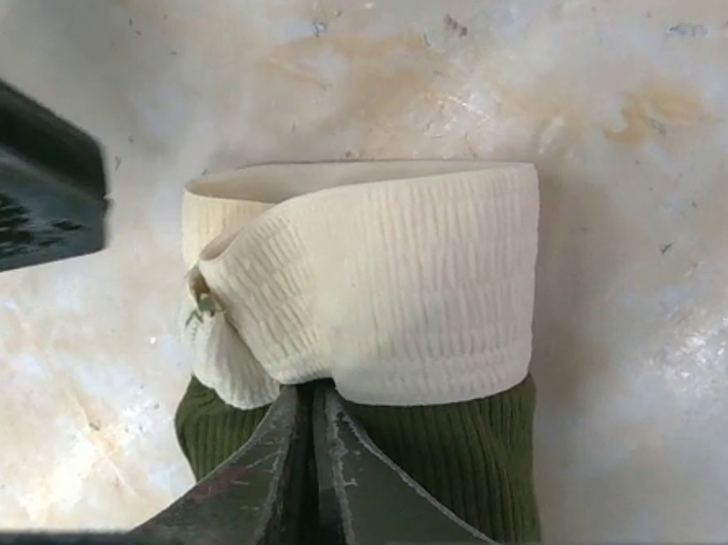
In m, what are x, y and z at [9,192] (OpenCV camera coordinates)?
(-0.057, -0.013, 0.111)

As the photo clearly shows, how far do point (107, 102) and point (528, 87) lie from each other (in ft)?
0.30

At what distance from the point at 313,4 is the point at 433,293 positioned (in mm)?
64

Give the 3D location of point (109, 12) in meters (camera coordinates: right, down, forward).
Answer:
(-0.055, -0.056, 0.153)

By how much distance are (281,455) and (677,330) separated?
7.9 cm

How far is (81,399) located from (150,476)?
0.03 meters

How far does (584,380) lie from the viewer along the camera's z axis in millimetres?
140

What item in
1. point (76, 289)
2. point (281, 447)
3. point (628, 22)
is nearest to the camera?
point (281, 447)

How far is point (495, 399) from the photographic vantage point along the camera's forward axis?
122 millimetres

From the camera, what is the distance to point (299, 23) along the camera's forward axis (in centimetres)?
14.2

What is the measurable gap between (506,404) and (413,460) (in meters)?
0.02

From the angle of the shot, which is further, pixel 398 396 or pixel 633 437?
pixel 633 437

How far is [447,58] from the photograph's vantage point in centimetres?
13.5

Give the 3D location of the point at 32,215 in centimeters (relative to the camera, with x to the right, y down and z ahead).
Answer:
(-5.6, -1.0, 11.7)

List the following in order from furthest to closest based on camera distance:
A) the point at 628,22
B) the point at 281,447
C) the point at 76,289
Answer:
the point at 76,289 > the point at 628,22 > the point at 281,447

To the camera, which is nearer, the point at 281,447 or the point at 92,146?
the point at 281,447

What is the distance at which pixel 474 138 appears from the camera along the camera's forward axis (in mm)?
137

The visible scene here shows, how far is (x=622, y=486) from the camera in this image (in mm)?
142

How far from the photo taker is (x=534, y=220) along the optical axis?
0.13m

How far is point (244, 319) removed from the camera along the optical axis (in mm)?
128

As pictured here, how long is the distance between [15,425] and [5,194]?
9.9 centimetres

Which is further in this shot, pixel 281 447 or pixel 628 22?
pixel 628 22

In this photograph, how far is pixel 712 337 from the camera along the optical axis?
0.434 ft
